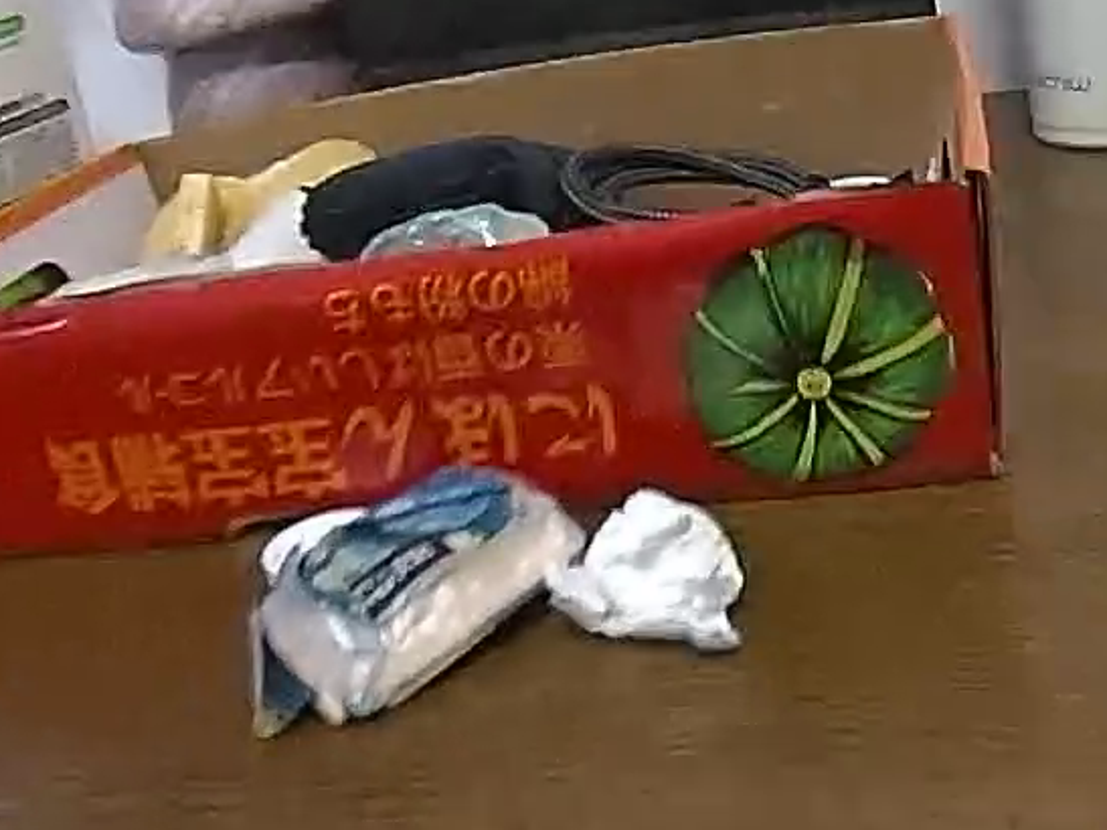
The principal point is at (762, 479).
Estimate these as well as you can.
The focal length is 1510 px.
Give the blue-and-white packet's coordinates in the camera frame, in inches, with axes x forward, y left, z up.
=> (11.7, 2.6, -0.5)
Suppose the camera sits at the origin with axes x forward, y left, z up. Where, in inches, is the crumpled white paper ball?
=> (11.5, 0.6, -0.3)
